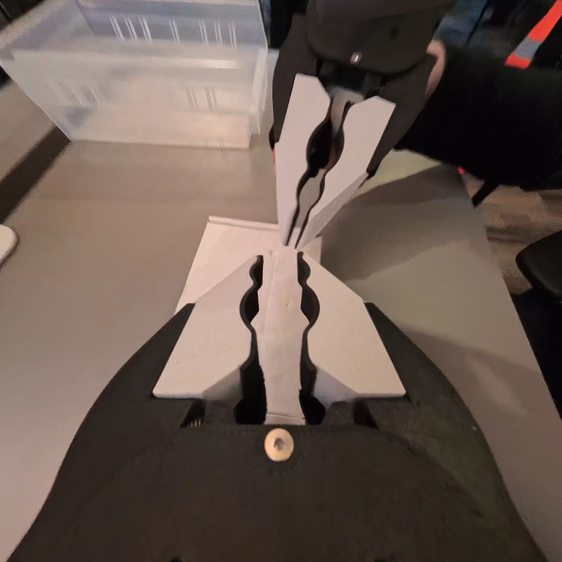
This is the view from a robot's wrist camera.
0.1 metres — is point column 469, row 279 closer than that to the camera?
No
Range to point column 219, row 193, in m? A rough figure will do.
0.31 metres
What distance is point column 162, row 269 from the camera at, in m? A rough figure will do.
0.25 metres
Point column 362, row 277 vs point column 392, row 542: is the first one nearer the camera?
No
